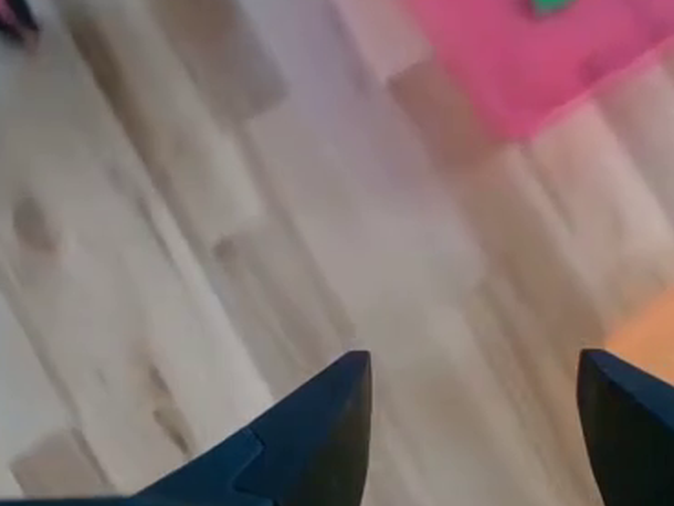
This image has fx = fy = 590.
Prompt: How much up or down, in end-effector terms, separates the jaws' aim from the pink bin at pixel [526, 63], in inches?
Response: 2.0 inches up.

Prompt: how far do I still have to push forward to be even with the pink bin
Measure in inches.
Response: 9.6 inches.

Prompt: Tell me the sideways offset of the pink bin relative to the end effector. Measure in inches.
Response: 1.7 inches to the right.

